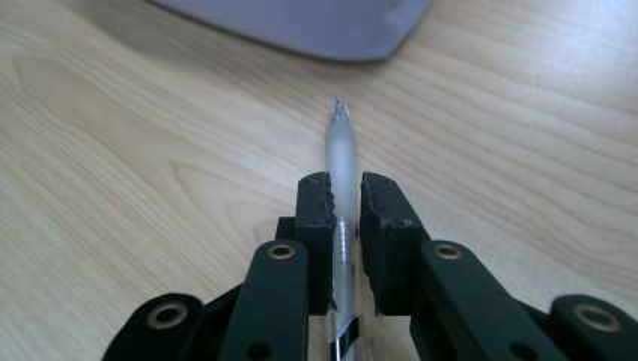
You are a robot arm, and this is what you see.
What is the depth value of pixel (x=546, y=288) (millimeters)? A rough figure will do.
104 mm
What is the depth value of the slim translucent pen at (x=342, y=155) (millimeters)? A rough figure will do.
110 mm
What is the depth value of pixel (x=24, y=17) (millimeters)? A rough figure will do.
193 mm
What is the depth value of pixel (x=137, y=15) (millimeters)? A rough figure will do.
182 mm
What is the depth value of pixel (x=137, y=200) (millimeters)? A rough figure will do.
132 mm
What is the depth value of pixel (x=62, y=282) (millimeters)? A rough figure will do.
121 mm
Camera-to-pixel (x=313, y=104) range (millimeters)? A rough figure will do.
143 mm
